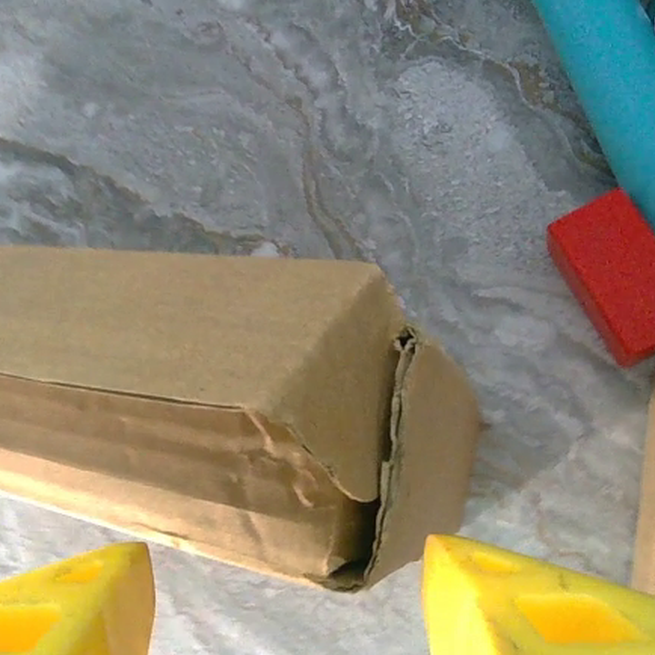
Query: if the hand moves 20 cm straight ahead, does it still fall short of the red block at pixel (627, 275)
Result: No
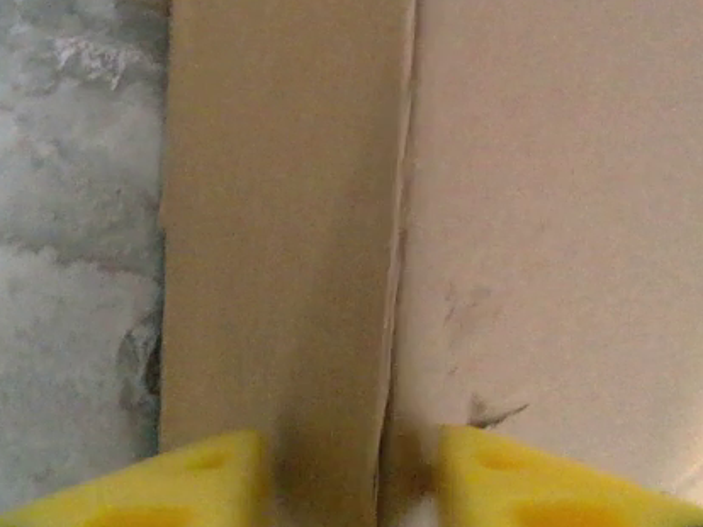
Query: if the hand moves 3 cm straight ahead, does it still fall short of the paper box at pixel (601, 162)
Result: Yes
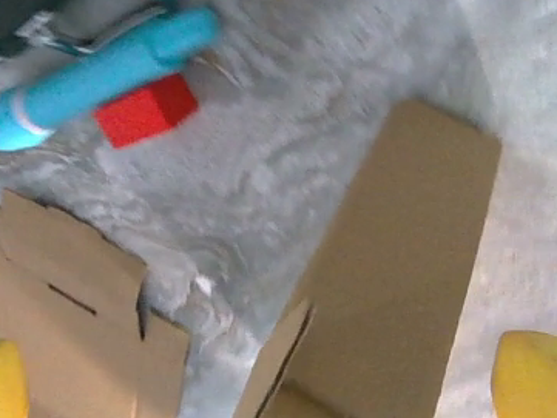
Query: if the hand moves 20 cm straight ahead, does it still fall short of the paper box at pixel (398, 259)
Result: No
